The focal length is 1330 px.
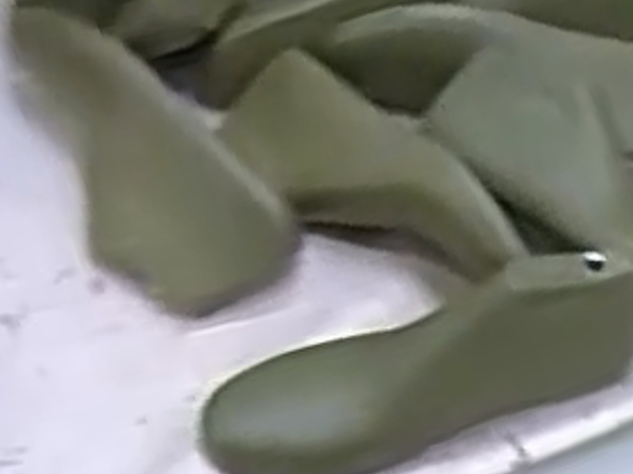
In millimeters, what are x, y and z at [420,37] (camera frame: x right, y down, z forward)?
(65, -125, 833)

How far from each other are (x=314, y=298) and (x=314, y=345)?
4.3 centimetres

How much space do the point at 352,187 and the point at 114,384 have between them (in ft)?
0.553

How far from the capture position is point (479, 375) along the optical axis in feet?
2.216

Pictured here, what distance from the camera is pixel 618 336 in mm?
701

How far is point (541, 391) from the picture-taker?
0.696 metres

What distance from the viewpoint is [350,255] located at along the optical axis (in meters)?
0.778

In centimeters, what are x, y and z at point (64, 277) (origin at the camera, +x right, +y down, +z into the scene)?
(-13.8, 2.3, 77.4)

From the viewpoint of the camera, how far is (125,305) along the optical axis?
764 millimetres

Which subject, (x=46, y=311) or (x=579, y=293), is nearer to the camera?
(x=579, y=293)

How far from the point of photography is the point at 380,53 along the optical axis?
33.20 inches

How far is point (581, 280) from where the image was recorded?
0.682 metres

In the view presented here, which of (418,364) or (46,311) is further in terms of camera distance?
(46,311)

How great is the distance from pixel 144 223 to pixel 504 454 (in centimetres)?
24.5

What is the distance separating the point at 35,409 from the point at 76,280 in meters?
0.089

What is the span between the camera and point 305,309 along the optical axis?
75.4 cm

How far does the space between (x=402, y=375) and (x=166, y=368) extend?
132 millimetres

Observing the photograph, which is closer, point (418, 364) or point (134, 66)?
point (418, 364)

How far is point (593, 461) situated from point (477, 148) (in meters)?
0.230

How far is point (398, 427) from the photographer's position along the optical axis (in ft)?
2.229

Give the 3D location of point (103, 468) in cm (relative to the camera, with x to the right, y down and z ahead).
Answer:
(-10.5, 11.6, 69.3)
